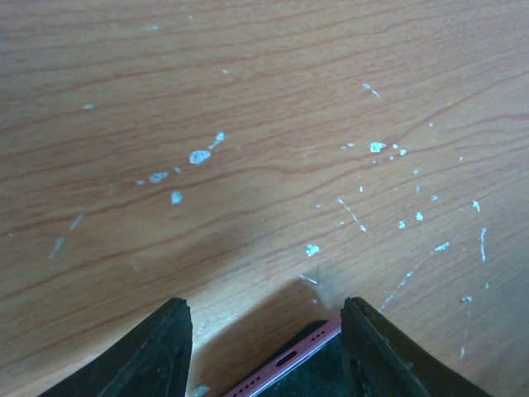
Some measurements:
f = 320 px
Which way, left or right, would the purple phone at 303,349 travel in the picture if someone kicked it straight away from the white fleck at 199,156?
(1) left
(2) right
(2) right
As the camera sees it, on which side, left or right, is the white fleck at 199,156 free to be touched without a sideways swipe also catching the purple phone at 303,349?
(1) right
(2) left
(2) left
